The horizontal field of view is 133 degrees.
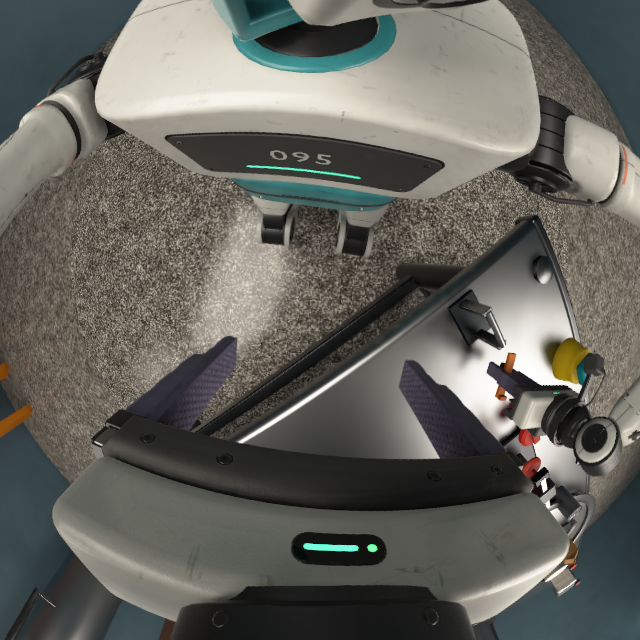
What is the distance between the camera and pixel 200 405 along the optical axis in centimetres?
13.4

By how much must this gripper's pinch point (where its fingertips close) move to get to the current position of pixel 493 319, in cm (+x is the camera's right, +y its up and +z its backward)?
(26.2, 3.4, -15.3)

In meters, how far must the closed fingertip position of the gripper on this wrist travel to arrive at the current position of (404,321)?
0.304

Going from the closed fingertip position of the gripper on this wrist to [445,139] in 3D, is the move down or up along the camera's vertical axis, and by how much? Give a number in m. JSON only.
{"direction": "up", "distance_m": 0.135}

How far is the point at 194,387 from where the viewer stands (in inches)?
4.89

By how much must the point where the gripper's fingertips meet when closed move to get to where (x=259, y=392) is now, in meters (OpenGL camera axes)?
(-0.258, -0.276, -0.920)

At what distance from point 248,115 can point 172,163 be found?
1.447 m

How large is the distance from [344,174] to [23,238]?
8.526 feet

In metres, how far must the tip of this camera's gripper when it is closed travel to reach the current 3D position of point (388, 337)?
0.290

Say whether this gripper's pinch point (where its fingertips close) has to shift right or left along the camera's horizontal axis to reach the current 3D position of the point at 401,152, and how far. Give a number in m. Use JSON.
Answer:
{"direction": "right", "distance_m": 0.052}

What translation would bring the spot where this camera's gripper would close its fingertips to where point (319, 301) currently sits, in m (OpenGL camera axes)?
(-0.003, 0.121, -1.101)

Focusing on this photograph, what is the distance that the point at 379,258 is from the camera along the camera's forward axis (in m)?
1.263

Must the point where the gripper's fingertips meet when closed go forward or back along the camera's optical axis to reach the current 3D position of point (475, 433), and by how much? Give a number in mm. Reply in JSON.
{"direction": "back", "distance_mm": 101}

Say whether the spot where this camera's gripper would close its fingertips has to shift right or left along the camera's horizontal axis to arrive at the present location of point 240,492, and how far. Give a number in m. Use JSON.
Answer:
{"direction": "left", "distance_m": 0.019}

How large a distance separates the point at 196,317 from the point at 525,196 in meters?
1.969

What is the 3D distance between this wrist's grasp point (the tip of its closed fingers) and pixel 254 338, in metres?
1.187

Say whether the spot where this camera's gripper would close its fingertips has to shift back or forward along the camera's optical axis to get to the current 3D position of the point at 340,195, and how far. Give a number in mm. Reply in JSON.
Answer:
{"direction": "forward", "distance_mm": 127}

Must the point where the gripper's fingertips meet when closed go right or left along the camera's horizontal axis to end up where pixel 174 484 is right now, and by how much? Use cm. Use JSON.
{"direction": "left", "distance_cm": 3.4}

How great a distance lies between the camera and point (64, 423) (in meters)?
1.511

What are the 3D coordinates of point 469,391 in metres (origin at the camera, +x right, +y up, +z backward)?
(0.303, -0.145, -0.488)
